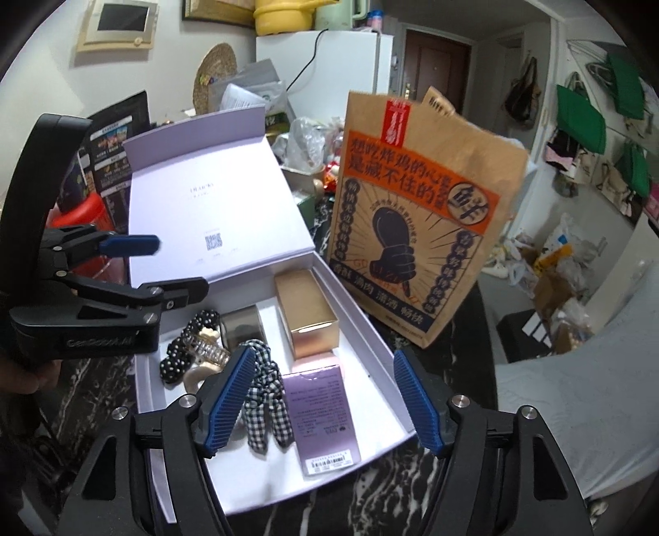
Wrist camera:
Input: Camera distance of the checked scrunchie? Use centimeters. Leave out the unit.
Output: 18
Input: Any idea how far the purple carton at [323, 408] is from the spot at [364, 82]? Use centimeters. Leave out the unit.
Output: 96
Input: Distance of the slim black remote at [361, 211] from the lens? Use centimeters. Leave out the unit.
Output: Slim black remote not visible
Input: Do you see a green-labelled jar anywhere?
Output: No
